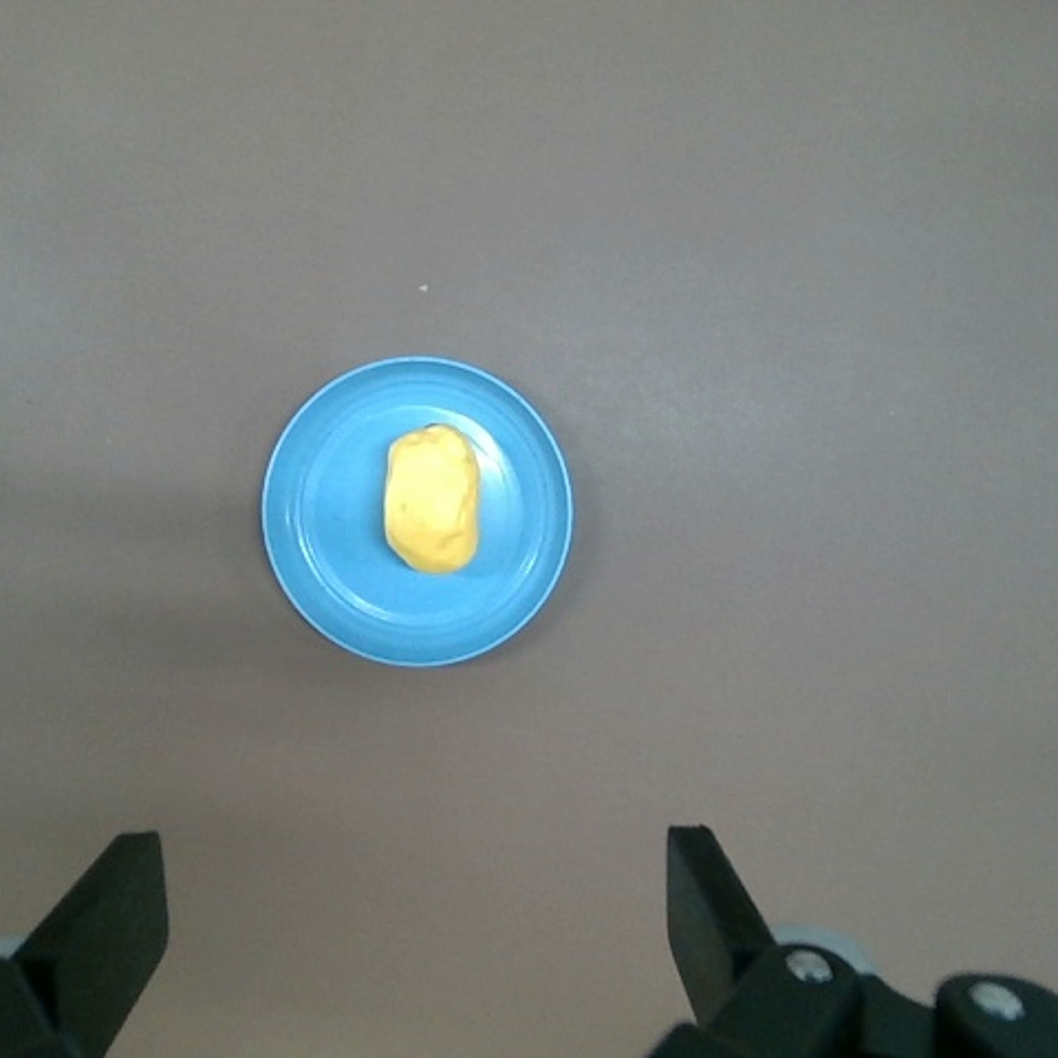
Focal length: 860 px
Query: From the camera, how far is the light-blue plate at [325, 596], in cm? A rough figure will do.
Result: 56
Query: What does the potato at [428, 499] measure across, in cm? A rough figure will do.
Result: 6
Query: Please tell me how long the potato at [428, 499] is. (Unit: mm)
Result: 90
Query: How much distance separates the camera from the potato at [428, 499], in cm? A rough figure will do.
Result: 51
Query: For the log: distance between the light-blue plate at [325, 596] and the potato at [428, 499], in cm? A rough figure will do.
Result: 10
